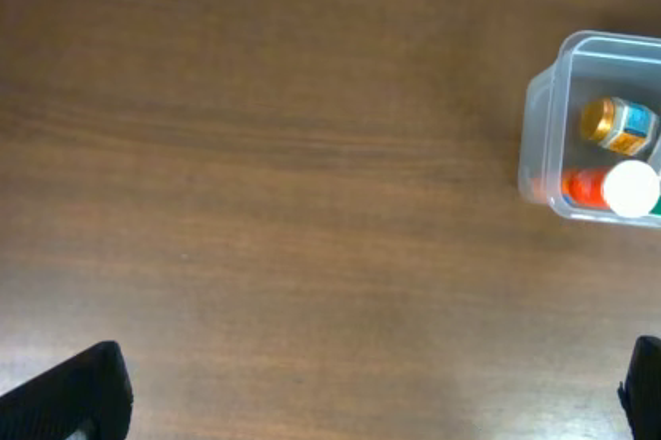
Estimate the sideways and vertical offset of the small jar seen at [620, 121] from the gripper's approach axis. right by 19.2 cm, down by 6.4 cm
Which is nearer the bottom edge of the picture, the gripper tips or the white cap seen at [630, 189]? the gripper tips
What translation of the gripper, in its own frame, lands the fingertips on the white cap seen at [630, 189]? right by 15.3 cm, down by 7.0 cm, forward by 21.4 cm
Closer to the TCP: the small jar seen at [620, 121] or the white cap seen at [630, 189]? white cap
